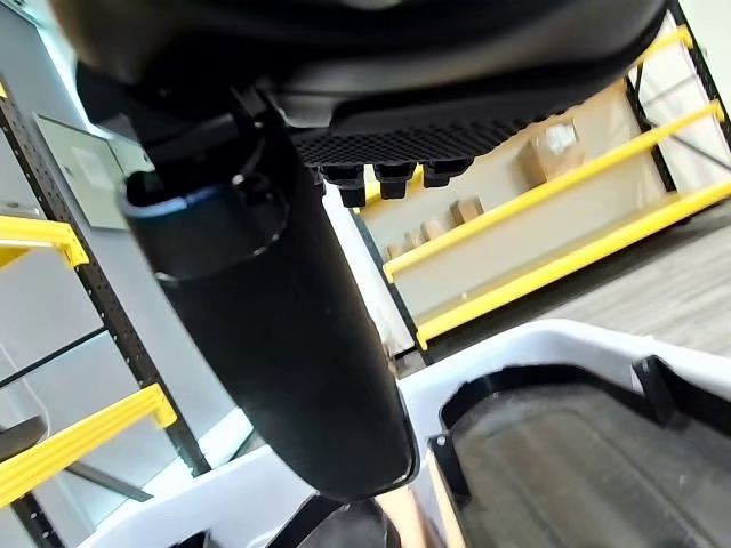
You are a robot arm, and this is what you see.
Operator: distance camera the spot at pixel (282, 351)
A) 37 millimetres
B) 23 millimetres
C) 60 millimetres
D) 14 millimetres
Robot: C
Operator: What's the depth to the spot at pixel (706, 312)?
A) 309 millimetres
B) 964 millimetres
C) 1703 millimetres
D) 546 millimetres
Robot: B
Operator: I need to know if the spot at pixel (609, 336) is closer than 100 millimetres to the camera.
A) No
B) Yes
Robot: A
